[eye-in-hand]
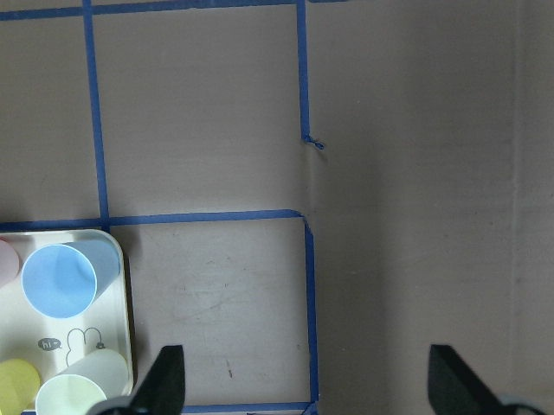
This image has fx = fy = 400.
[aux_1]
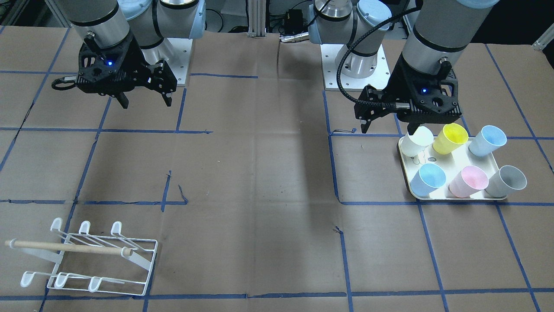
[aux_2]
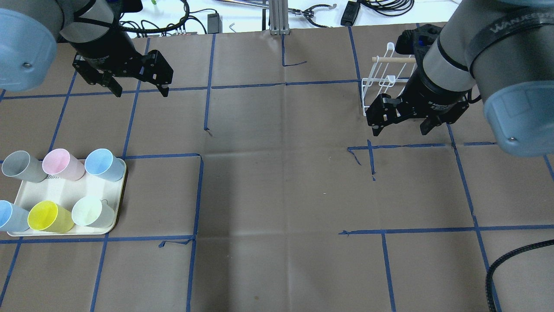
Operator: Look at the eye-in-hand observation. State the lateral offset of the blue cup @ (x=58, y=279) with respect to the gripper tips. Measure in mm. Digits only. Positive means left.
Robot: 258
